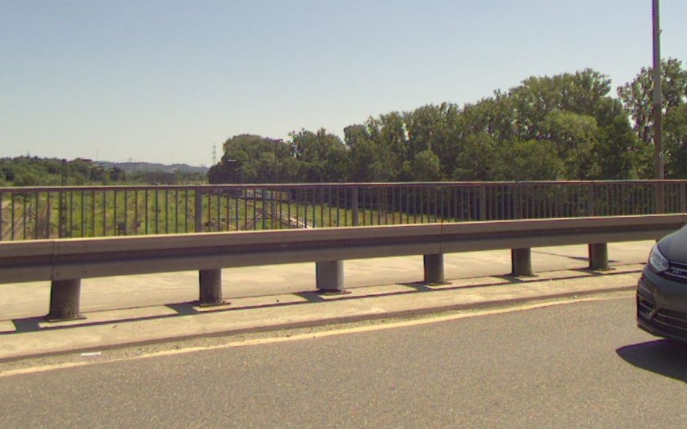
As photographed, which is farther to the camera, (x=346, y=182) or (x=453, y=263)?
(x=346, y=182)

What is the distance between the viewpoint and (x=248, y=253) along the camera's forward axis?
262 inches

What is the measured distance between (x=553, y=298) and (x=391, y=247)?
1.70 metres

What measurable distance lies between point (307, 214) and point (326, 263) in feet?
10.2

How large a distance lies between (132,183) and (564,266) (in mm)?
5398

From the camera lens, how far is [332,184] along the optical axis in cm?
1083

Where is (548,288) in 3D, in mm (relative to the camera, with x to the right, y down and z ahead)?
(2121, 732, 8254)

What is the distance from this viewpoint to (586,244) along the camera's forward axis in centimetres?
983

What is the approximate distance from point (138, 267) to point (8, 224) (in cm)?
314

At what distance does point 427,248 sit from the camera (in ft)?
26.0

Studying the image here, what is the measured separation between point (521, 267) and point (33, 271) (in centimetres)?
560

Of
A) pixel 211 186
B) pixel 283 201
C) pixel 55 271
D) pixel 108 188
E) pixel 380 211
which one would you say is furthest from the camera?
pixel 380 211

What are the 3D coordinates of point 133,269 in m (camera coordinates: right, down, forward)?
(-1.73, 0.44, 6.07)

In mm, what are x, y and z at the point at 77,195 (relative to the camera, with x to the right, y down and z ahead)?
(-3214, -212, 8767)

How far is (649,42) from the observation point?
15106 millimetres

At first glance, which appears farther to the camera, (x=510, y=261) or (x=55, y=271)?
(x=510, y=261)

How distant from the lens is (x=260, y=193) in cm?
1020

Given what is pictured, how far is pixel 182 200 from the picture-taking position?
9.58 meters

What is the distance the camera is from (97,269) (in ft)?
19.4

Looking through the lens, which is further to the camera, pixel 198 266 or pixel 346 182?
pixel 346 182

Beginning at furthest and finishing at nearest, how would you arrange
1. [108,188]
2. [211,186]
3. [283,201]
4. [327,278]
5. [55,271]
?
[283,201] → [211,186] → [108,188] → [327,278] → [55,271]

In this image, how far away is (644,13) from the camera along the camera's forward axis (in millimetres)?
14981

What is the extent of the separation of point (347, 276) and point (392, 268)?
794 millimetres
